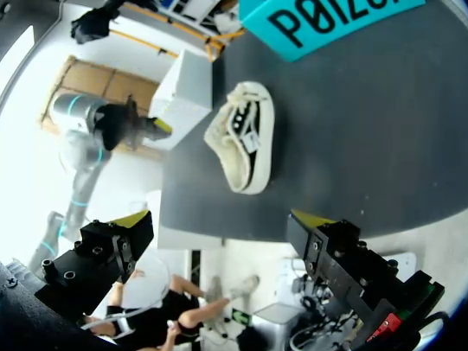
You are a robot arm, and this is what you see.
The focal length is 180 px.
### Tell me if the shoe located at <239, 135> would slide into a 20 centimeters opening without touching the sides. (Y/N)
Y

